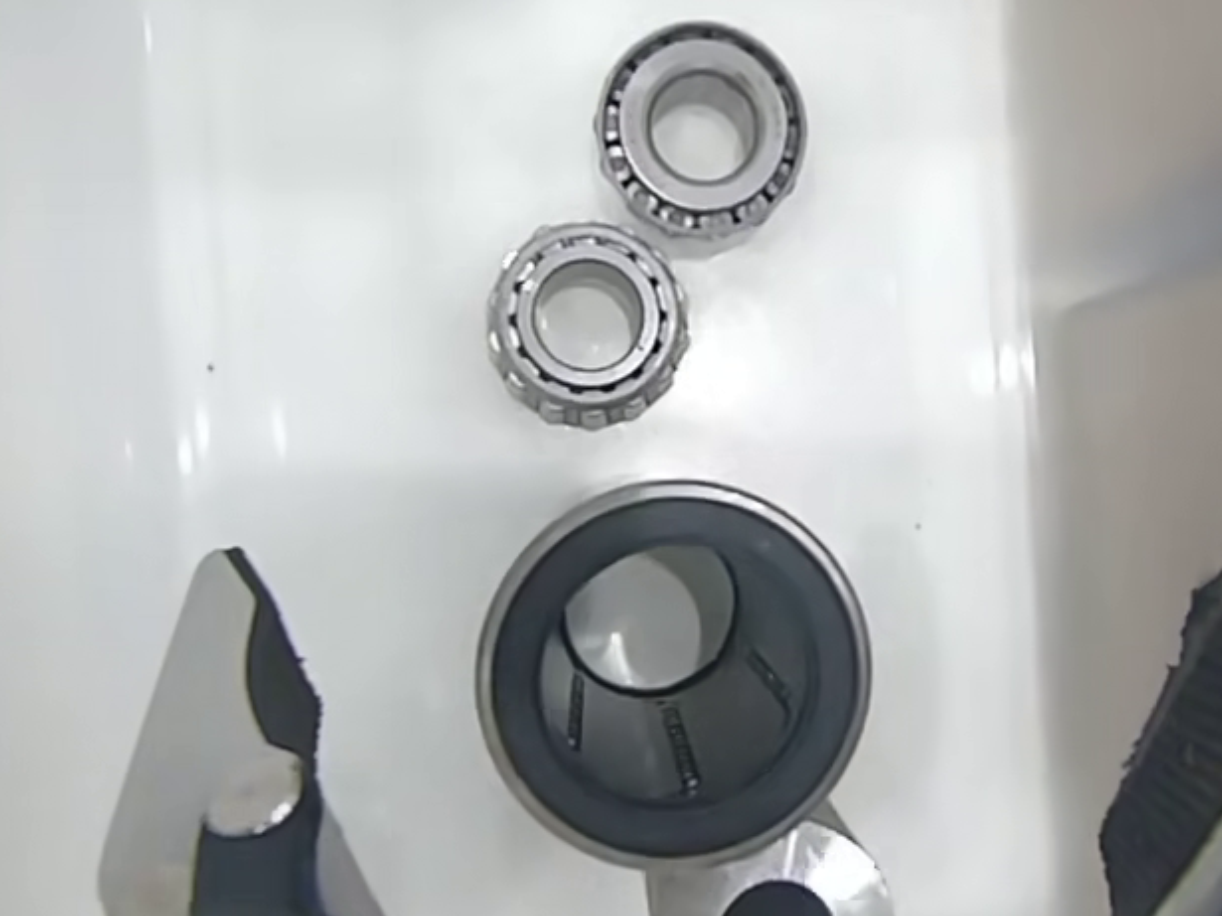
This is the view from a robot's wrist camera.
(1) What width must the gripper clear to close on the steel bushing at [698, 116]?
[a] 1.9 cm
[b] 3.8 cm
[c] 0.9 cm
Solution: [b] 3.8 cm
